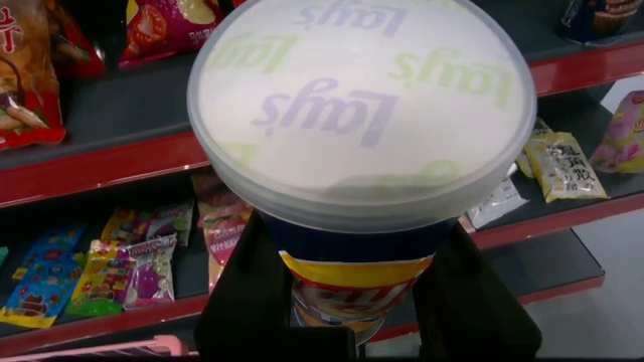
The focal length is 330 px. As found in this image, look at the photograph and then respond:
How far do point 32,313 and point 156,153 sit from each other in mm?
653

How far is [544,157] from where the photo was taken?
0.77 m

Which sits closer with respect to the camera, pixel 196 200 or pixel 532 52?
pixel 532 52

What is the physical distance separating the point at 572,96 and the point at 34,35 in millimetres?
1143

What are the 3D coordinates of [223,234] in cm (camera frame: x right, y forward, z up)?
(-21.3, 70.5, -10.2)

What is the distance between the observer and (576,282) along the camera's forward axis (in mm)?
1020

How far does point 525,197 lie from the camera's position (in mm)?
736

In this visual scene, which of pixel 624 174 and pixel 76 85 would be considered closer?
pixel 76 85

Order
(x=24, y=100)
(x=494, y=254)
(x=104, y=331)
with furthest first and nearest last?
(x=494, y=254) > (x=104, y=331) > (x=24, y=100)

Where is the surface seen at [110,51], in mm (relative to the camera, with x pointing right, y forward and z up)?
(-310, 473, 199)

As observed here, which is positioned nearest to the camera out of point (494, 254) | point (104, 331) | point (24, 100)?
point (24, 100)

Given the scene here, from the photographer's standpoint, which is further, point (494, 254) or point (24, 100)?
point (494, 254)

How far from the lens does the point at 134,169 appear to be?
1.158 ft

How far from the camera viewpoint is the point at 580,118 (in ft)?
2.81

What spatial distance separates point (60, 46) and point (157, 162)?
248mm

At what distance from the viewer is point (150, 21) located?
0.42 meters

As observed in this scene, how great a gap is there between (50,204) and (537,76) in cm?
104.5

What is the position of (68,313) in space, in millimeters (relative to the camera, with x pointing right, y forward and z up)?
(-544, 697, -268)

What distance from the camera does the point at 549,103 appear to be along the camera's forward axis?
34.76 inches

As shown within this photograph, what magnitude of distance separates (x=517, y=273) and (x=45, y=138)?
3.932 ft

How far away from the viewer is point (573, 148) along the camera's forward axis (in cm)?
79.0

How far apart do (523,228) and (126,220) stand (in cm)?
91.8

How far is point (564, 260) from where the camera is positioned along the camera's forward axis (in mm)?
1056
